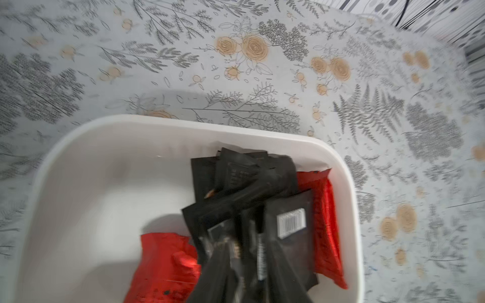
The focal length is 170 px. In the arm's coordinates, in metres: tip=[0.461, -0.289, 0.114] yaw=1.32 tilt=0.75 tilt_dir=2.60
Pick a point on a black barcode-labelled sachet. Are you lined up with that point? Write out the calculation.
Black barcode-labelled sachet: pixel (292, 221)
Spot straight below the gripper: (232, 235)
Gap right in the image ≈ 0.053 m
Gap up in the image ≈ 0.007 m
Image right, in the arm's axes = (cos(yaw), sin(yaw)) = (cos(1.32), sin(1.32)) = (0.248, 0.969)
Image up, in the arm's axes = (-sin(yaw), cos(yaw)) = (-0.969, 0.248)
Move = gap right * image right + gap up * image up = 0.053 * (0.248, 0.969) + 0.007 * (-0.969, 0.248) = (0.006, 0.053) m
Target = tip + move = (0.461, -0.289) + (0.006, 0.053) = (0.467, -0.236) m
Distance to move = sqrt(0.006^2 + 0.053^2) = 0.053 m
Lined up (within 0.02 m)? 0.053 >= 0.02, so no
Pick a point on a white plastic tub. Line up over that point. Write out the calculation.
White plastic tub: pixel (113, 190)
Spot straight below the gripper: (232, 235)
Gap right in the image ≈ -0.106 m
Gap up in the image ≈ 0.033 m
Image right, in the arm's axes = (cos(yaw), sin(yaw)) = (cos(1.32), sin(1.32)) = (0.248, 0.969)
Image up, in the arm's axes = (-sin(yaw), cos(yaw)) = (-0.969, 0.248)
Move = gap right * image right + gap up * image up = -0.106 * (0.248, 0.969) + 0.033 * (-0.969, 0.248) = (-0.058, -0.095) m
Target = tip + move = (0.461, -0.289) + (-0.058, -0.095) = (0.403, -0.384) m
Distance to move = sqrt((-0.058)^2 + (-0.095)^2) = 0.111 m
Lined up before moving (within 0.02 m)? 0.111 >= 0.02, so no
